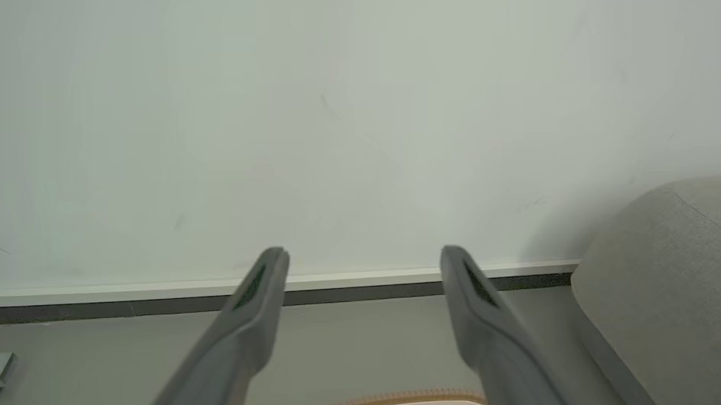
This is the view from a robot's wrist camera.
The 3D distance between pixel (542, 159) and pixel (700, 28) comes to 27.1 cm.
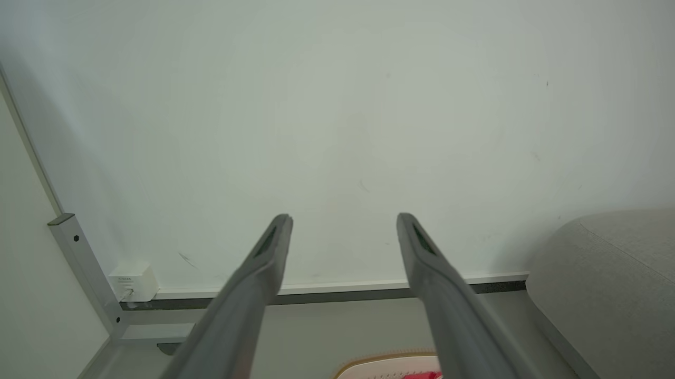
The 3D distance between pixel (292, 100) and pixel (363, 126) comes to 15.9 cm.
